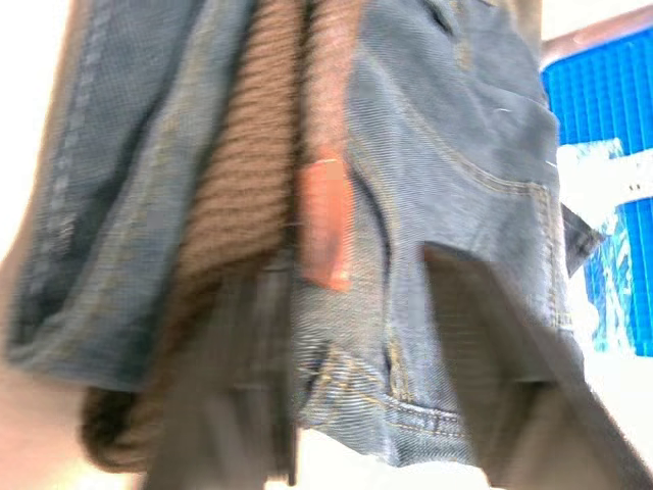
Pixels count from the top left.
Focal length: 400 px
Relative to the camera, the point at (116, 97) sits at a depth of 9.4 centimetres.
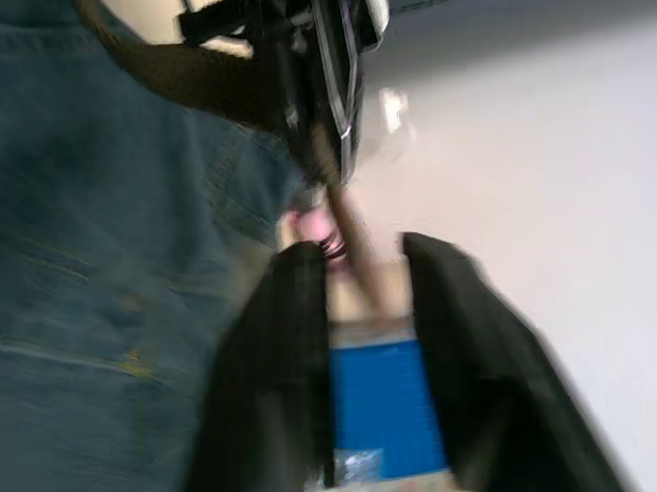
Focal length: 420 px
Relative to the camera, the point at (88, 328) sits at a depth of 19.5 centimetres.
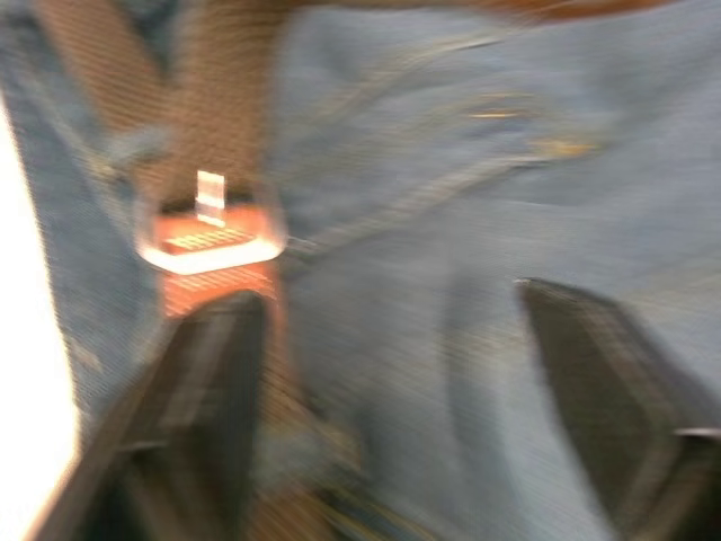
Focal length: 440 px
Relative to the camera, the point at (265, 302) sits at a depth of 9.5 centimetres.
